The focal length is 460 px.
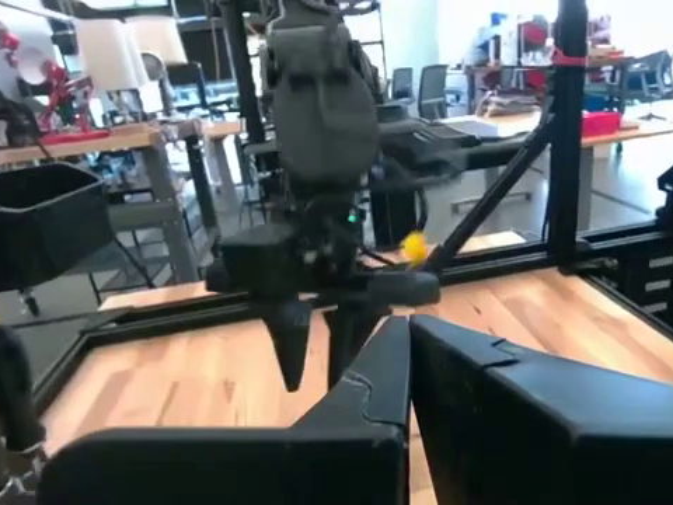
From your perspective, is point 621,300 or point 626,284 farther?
point 626,284

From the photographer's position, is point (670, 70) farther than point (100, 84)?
Yes

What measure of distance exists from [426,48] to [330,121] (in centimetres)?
445.5

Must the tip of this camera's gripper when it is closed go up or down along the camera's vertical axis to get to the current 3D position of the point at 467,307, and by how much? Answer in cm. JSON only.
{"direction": "down", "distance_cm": 5.8}

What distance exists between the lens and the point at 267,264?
28.4 cm

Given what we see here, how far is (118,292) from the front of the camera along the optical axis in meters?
2.695

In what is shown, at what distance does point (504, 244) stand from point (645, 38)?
4.335 m

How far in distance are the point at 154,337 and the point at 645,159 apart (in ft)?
15.180

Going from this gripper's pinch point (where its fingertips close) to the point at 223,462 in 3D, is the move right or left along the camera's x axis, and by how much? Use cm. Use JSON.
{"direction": "left", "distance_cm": 2.8}

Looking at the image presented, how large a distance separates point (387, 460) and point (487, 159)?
125.6 centimetres

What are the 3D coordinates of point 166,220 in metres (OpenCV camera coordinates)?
(-0.754, -0.140, 2.094)

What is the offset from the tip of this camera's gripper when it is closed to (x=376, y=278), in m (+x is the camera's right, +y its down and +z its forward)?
(0.007, -0.003, 0.190)

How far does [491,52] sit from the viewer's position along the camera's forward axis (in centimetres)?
421.8

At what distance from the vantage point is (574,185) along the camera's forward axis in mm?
653

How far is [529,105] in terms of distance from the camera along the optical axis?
2841mm

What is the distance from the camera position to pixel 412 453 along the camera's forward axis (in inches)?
15.87

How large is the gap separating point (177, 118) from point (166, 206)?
0.514 meters

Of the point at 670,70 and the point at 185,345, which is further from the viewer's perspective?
the point at 670,70

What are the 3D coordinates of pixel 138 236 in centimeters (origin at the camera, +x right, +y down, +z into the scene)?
(-103.4, -8.4, 247.4)

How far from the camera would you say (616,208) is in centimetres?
306.8

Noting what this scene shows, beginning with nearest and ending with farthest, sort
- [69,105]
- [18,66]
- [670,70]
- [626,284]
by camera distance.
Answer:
1. [626,284]
2. [18,66]
3. [69,105]
4. [670,70]

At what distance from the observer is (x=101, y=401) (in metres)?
0.553

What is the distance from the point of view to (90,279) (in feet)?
8.743

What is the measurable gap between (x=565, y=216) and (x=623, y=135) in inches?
70.56

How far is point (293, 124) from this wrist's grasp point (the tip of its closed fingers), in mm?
186

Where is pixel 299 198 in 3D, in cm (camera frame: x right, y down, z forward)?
(-2.4, -3.6, 30.6)

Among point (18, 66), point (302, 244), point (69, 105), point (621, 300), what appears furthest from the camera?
point (69, 105)
